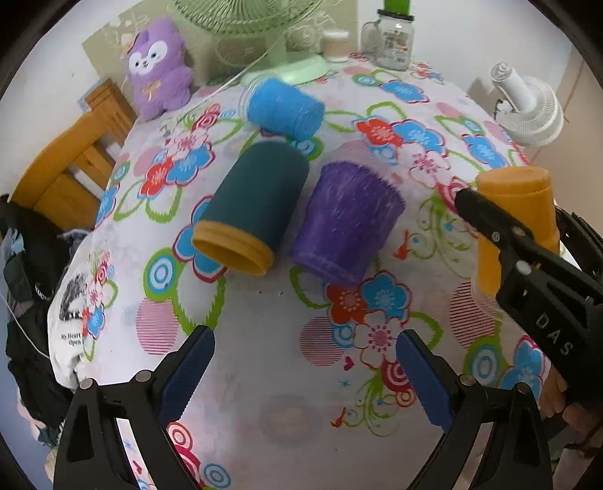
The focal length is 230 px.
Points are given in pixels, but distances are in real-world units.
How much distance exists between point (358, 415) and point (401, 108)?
38.2cm

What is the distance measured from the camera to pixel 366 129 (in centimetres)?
25.0

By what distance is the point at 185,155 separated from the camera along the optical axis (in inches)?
10.58

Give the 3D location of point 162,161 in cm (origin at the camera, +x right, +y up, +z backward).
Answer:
(-21.0, 15.1, -27.4)

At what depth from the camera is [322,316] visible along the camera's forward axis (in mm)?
176

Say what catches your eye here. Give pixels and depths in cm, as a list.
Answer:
- worktop (264, 320): 17.9 cm

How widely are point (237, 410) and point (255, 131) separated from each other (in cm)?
31.4

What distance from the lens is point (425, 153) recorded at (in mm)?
229

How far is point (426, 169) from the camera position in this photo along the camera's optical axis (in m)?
0.219

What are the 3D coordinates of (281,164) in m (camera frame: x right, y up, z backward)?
(-0.018, 0.079, -0.175)

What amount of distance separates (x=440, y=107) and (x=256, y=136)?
30.5cm

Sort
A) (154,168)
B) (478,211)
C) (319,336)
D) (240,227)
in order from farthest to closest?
(154,168), (319,336), (240,227), (478,211)

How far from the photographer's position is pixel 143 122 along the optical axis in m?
0.347

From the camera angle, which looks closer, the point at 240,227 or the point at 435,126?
the point at 240,227

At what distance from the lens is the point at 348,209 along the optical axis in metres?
0.137

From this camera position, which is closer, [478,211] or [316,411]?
[478,211]

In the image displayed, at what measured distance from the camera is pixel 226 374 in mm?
165

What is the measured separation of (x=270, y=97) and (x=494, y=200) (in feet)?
0.770
